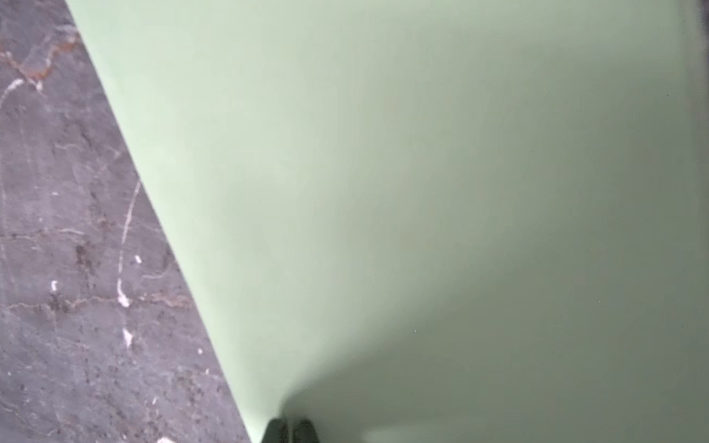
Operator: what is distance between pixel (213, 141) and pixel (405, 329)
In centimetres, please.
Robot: 5.6
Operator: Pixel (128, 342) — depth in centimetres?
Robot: 9.9
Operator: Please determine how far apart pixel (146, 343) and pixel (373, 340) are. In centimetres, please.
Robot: 6.8
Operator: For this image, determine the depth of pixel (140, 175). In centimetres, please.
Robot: 8.3
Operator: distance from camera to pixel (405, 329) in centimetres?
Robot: 7.9
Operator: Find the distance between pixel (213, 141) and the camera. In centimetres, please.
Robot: 7.6
